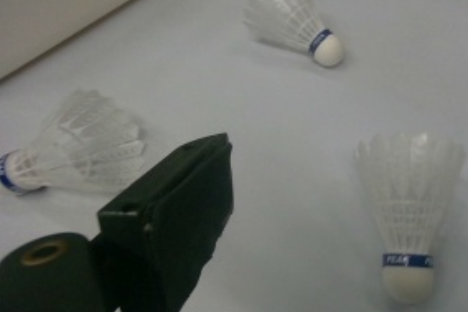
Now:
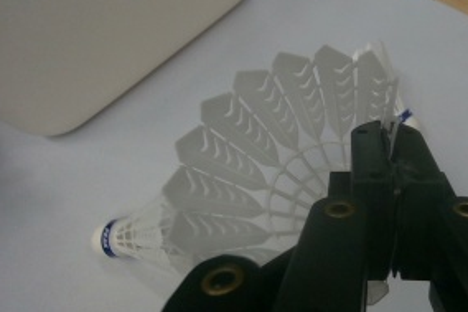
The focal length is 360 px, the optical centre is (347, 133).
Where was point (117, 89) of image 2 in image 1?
[32, 49]
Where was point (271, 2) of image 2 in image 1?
out of view
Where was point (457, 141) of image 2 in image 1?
[383, 60]
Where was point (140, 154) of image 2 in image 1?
[57, 106]
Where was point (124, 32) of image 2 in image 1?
out of view
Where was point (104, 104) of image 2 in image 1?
[17, 65]
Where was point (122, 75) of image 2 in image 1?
[36, 32]
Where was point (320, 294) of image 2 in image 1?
on the gripper
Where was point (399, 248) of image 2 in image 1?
on the gripper
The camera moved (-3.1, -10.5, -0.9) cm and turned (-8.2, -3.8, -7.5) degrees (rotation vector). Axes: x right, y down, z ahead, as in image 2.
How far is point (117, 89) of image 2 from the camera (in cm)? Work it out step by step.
Match in image 1: (32, 49)
Lens distortion: small
With the camera's turn undone = (32, 49) rotated by (8.2, 3.8, 7.5) degrees = (74, -41)
Parallax in y = -41 - 89 = -130 px
Pixels from centre = -41 - 133 = -174 px
Depth = (focal length * move down - pixels from centre * move ahead) / parallax = (360 * (-10.5) - (-174) * (-0.9)) / (-130) = (-3780 - 156.6) / (-130) = -3936.6 / (-130) = 30.3 cm
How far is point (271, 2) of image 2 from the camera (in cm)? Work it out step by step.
Match in image 1: out of view, so can't triangulate
Depth by eye ~ 37.6 cm
